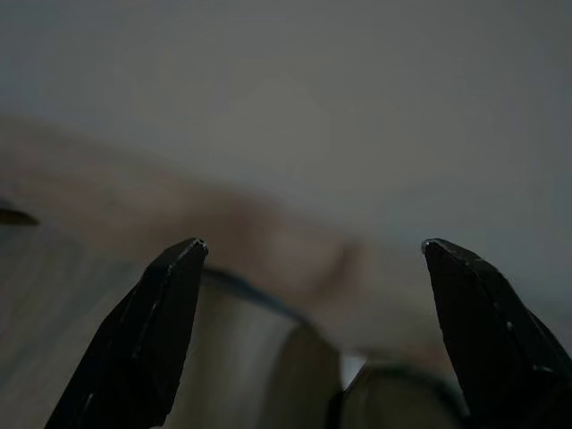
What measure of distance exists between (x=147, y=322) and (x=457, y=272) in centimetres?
7.4

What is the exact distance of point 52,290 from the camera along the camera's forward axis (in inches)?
36.03

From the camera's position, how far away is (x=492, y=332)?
0.248 ft

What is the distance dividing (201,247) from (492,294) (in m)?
0.076

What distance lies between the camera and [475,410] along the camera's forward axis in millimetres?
79

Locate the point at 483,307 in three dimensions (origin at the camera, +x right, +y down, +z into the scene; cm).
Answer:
(4.3, 2.0, 7.9)

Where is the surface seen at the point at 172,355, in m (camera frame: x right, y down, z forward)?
(-0.026, 0.032, 0.081)

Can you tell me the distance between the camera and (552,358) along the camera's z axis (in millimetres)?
66

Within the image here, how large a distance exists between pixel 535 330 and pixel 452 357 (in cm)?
2.3

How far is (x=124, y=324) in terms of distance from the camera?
0.234 feet

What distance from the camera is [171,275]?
0.276ft

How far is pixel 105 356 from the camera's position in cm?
6.7

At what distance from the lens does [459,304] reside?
89mm

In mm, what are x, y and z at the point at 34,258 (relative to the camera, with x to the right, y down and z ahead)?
(-667, 118, 950)

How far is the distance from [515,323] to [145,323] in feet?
0.241

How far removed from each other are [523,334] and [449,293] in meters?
0.026

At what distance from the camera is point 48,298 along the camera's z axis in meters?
0.912
